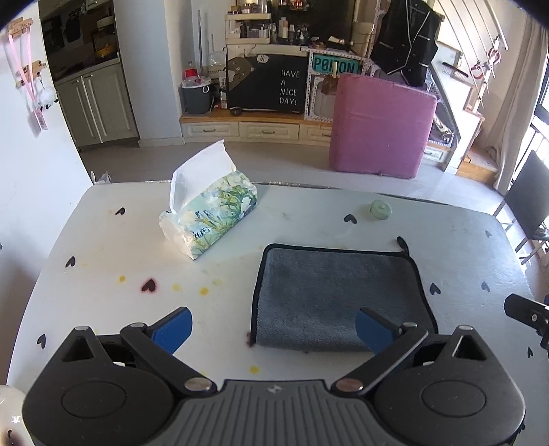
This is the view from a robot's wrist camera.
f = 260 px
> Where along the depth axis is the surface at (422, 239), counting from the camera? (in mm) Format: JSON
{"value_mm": 483}
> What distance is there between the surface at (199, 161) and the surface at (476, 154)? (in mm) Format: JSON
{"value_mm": 2818}
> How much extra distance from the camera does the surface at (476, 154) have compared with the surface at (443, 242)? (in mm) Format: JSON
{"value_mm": 1416}
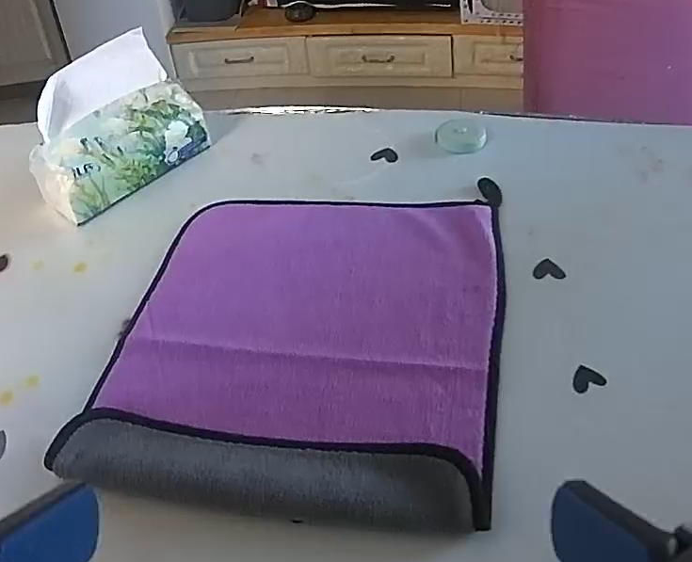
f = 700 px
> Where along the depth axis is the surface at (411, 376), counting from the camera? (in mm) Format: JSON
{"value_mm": 487}
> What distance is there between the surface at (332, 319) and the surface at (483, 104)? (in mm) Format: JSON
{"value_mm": 1789}
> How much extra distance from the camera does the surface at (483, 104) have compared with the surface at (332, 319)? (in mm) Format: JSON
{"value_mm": 1626}
